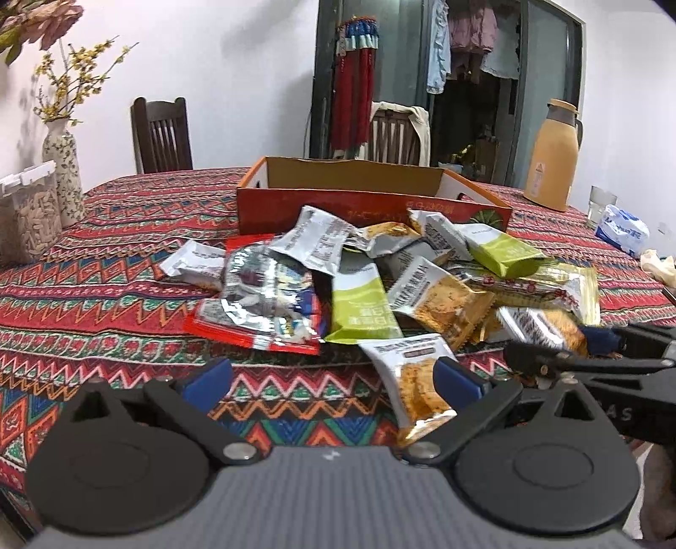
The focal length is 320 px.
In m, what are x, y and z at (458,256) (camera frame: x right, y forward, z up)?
(0.115, 0.276, 0.023)

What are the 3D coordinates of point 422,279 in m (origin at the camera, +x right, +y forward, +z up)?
(0.074, 0.256, 0.001)

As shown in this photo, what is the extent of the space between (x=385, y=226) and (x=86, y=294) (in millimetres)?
310

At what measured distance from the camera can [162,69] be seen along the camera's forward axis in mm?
826

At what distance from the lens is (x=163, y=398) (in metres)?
0.077

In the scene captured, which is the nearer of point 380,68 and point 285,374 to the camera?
point 285,374

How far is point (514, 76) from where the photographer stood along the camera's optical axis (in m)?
2.279

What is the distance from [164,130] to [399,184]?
2.916ft

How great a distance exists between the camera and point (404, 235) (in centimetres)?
28.4

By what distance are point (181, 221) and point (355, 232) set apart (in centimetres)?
26.6

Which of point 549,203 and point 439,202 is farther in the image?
point 549,203

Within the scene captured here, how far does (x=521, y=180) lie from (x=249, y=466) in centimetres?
290.6

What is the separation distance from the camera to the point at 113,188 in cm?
60.0

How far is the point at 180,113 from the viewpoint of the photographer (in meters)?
1.027

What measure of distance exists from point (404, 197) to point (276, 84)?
1.837 meters

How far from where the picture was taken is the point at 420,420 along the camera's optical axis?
0.159 meters

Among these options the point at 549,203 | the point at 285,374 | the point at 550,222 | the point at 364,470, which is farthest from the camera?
the point at 549,203

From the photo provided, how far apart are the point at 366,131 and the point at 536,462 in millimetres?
1739

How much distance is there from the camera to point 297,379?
19.2cm

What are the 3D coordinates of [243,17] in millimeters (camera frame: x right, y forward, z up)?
(-559, 1390, 1642)

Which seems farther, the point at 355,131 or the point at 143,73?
the point at 355,131

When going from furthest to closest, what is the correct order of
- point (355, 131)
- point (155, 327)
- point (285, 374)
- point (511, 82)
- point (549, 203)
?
point (511, 82), point (355, 131), point (549, 203), point (155, 327), point (285, 374)

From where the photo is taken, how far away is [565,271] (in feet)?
0.765
